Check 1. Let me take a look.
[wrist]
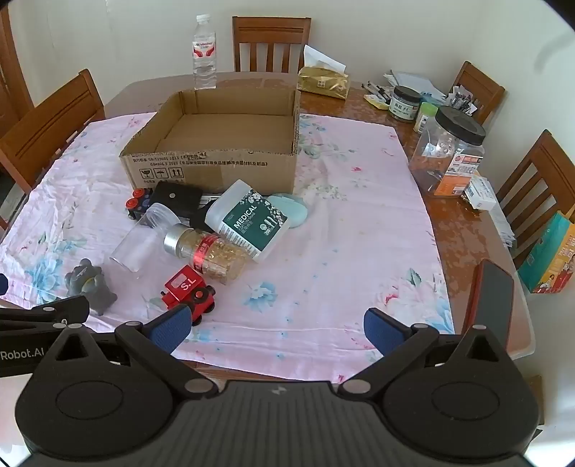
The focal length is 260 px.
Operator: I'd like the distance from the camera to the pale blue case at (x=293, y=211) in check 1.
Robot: ~0.341 metres
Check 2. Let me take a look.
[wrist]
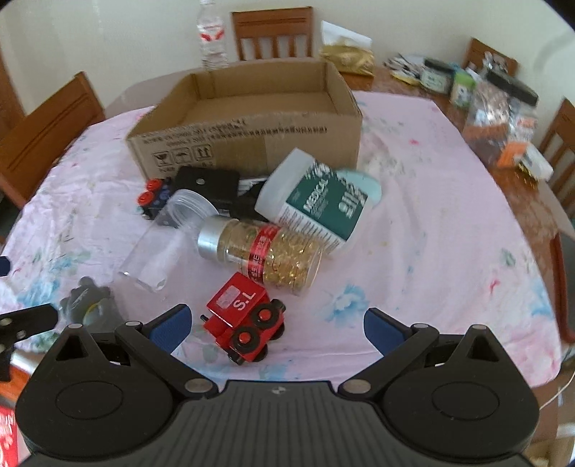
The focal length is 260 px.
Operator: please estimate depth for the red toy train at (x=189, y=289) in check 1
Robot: ~0.264 metres
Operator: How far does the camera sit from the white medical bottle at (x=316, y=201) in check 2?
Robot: ~0.197 metres
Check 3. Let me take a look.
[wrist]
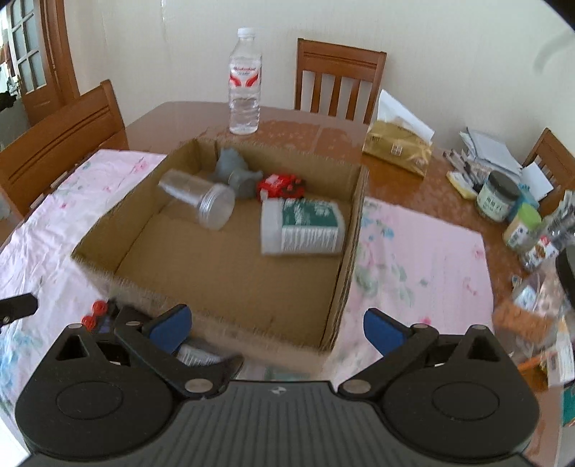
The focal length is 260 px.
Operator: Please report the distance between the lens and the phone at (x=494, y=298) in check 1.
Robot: ~0.281 metres
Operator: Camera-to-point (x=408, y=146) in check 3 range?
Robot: ~0.417 metres
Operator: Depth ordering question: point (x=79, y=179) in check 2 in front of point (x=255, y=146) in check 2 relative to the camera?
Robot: no
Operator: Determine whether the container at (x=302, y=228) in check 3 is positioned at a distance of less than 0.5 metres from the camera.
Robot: yes
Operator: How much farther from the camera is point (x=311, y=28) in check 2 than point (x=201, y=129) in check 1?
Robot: 0.479 metres
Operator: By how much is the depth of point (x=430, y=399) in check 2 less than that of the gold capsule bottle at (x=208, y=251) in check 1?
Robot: 0.227 metres
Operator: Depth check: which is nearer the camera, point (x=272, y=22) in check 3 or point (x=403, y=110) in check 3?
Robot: point (x=403, y=110) in check 3
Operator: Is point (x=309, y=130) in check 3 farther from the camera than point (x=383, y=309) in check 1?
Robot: yes
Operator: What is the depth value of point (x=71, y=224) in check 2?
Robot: ~0.275 metres
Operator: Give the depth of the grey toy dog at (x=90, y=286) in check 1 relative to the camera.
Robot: ~0.246 metres
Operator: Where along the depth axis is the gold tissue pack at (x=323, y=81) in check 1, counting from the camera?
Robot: ~0.573 metres
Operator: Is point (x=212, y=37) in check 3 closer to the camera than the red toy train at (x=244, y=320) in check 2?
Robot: no
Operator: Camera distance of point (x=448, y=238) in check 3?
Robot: ~0.338 metres
